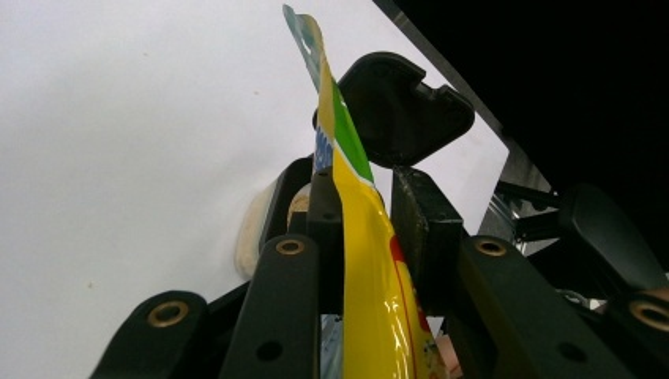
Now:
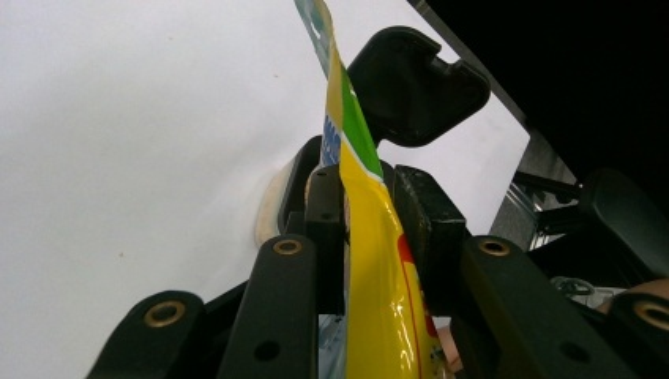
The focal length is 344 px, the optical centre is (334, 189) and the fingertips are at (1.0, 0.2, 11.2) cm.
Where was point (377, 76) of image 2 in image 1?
[361, 100]
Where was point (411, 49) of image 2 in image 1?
[395, 74]
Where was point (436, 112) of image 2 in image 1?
[420, 136]
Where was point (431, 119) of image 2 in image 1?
[415, 142]
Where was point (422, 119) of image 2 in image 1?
[406, 141]
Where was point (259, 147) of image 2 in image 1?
[240, 167]
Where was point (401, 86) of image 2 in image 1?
[385, 109]
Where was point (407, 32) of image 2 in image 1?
[392, 58]
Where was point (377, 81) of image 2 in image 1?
[361, 104]
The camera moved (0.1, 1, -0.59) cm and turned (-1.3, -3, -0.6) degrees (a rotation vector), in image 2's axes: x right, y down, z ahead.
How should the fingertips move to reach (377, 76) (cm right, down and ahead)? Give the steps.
Same point in image 1: (361, 100)
Lens distortion: small
Without the rotation = (361, 100) rotated by (1.3, 3, 0.6) degrees = (380, 91)
Parallax in y = 91 - 76 = 15 px
Pixels from centre = 91 - 189 = -98 px
Depth = (focal length · move down - pixels from centre · move ahead) / parallax = (344 · 1 - (-98) · (-0.59)) / 15 = (344 - 57.82) / 15 = 286.18 / 15 = 19.1 cm
Right of the camera = (x - centre x) · depth / focal length = (377 - 334) · 19.1 / 344 = 2.4 cm
Down from the camera = (y - centre y) · depth / focal length = (76 - 189) · 19.1 / 344 = -6.3 cm
Offset = (right, down, depth) - fingertips = (2.4, -6.3, 19.1) - (1.0, 0.2, 11.2) = (1.4, -6.5, 7.9) cm
Between the fingers? no
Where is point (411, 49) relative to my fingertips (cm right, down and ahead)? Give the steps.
Same point in image 1: (395, 74)
Lens distortion: small
Without the rotation = (395, 74) rotated by (1.3, 3, 0.6) degrees = (416, 65)
Parallax in y = 65 - 49 = 16 px
Pixels from centre = 65 - 189 = -124 px
Depth = (focal length · move down - pixels from centre · move ahead) / parallax = (344 · 1 - (-124) · (-0.59)) / 16 = (344 - 73.16) / 16 = 270.84 / 16 = 16.9 cm
Right of the camera = (x - centre x) · depth / focal length = (411 - 334) · 16.9 / 344 = 3.8 cm
Down from the camera = (y - centre y) · depth / focal length = (49 - 189) · 16.9 / 344 = -6.9 cm
Offset = (right, down, depth) - fingertips = (3.8, -6.9, 16.9) - (1.0, 0.2, 11.2) = (2.8, -7.1, 5.7) cm
Between the fingers? no
